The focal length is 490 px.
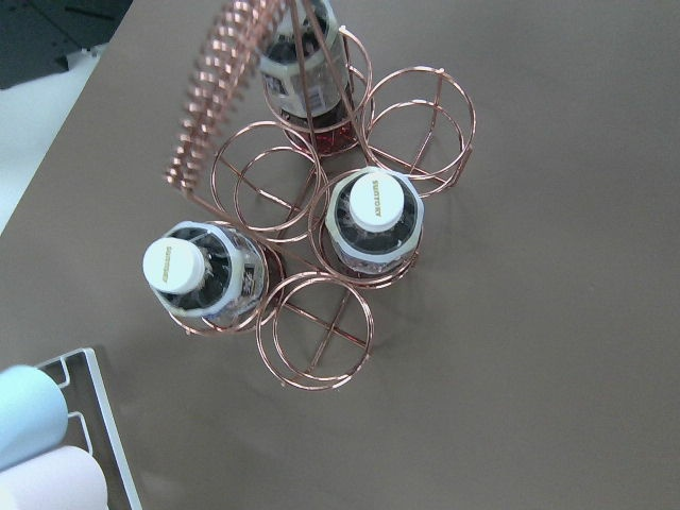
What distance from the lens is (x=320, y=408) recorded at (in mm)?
465

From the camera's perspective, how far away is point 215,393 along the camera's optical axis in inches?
18.77

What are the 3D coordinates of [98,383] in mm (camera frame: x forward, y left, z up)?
(491, 241, -124)

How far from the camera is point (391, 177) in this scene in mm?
269

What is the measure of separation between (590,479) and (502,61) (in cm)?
40.0

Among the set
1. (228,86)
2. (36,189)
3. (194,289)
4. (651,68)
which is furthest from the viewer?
(36,189)

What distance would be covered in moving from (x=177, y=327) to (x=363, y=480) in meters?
0.230

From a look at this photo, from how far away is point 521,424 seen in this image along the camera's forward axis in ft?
1.459

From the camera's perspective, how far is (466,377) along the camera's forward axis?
455mm

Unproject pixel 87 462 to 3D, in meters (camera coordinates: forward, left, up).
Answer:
(0.401, 0.206, -0.167)

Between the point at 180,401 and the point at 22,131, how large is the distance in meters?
0.437

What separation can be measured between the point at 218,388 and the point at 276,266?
0.131 meters

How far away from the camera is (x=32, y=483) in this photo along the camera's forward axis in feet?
1.186

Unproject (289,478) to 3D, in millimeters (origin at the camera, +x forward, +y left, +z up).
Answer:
(459, 47, -205)

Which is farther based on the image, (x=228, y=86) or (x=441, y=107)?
(x=441, y=107)

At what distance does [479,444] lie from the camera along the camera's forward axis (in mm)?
446

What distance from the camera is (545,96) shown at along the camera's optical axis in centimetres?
48.1

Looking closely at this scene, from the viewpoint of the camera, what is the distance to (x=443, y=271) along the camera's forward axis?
46.9cm

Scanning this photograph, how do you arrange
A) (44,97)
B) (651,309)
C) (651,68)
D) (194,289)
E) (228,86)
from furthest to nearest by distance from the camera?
1. (44,97)
2. (651,68)
3. (651,309)
4. (194,289)
5. (228,86)

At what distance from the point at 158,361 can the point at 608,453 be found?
424 millimetres

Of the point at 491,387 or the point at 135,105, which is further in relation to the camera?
the point at 135,105

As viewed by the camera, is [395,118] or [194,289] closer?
[194,289]

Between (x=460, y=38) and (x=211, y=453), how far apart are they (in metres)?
0.475
